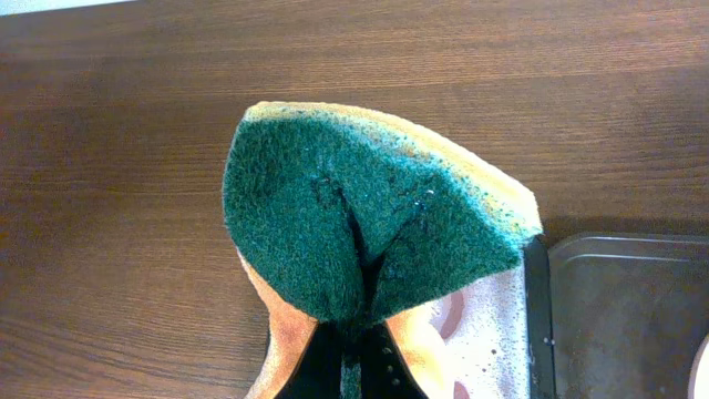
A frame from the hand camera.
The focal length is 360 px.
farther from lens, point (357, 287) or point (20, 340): point (20, 340)
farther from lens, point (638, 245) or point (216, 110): point (216, 110)
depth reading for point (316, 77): 363 mm
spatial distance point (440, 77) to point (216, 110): 228 mm
